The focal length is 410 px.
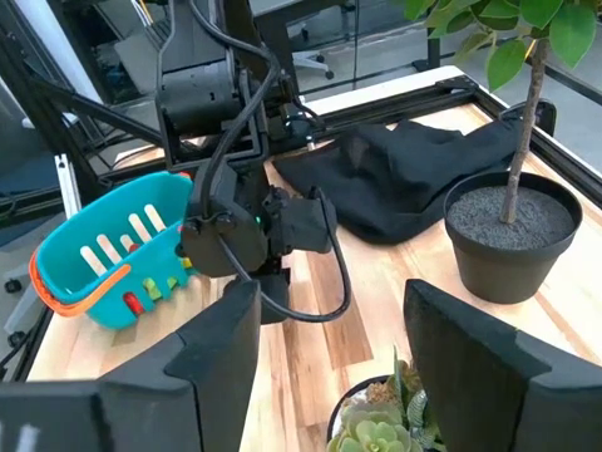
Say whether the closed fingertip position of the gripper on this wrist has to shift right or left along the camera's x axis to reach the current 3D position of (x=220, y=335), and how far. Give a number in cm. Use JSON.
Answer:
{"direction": "left", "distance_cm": 2.4}

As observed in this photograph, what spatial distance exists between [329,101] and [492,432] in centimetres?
86.8

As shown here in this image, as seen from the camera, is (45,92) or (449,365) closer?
(449,365)

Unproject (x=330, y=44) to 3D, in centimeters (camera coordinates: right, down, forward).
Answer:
(26.0, -160.3, 358.9)

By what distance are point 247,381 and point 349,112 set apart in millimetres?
762

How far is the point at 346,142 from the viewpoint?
2.081ft

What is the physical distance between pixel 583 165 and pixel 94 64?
400.7cm

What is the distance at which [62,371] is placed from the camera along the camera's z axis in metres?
0.48

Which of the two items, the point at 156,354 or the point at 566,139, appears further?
the point at 566,139

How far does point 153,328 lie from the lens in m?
0.50

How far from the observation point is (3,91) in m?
1.65

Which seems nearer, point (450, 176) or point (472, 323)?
point (472, 323)

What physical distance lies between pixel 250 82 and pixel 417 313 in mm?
269

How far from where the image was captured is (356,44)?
338.5cm

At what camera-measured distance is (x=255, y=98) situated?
29.7 cm

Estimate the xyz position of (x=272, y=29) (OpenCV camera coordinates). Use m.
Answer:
(-0.075, -0.521, 1.075)

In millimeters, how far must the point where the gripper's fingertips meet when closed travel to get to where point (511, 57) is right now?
211

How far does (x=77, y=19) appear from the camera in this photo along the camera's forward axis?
3422 mm

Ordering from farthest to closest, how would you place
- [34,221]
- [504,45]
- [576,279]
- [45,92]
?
1. [34,221]
2. [45,92]
3. [576,279]
4. [504,45]

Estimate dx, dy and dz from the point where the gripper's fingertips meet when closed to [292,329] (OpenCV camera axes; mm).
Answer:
(-19, 98, 348)

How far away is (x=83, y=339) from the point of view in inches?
20.01

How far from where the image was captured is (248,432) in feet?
1.25

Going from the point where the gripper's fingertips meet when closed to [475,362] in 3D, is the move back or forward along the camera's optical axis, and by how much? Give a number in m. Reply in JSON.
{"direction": "back", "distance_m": 0.039}

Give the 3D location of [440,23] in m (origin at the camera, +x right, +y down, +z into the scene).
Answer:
(0.088, -0.127, 0.255)

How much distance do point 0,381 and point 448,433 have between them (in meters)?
0.56

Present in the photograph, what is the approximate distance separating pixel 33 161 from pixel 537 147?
1934 millimetres

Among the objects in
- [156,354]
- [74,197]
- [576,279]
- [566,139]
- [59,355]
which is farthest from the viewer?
[566,139]
